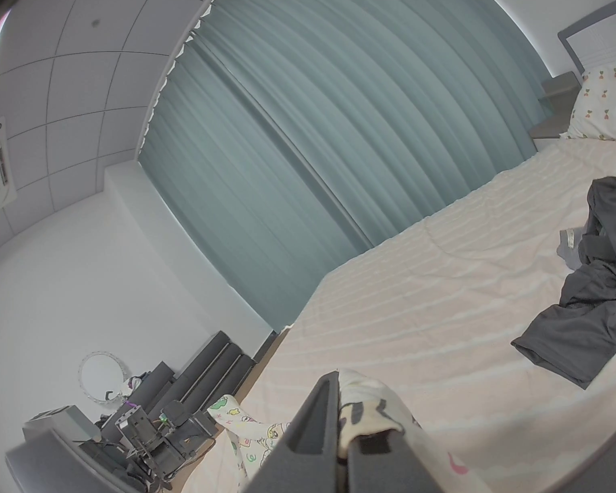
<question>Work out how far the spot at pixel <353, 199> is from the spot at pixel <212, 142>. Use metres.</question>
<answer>1.32</answer>
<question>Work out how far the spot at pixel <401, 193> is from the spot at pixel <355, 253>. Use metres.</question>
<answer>0.56</answer>
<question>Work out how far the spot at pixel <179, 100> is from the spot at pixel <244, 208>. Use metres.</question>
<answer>1.29</answer>
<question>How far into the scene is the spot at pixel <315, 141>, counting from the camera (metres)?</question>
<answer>1.34</answer>
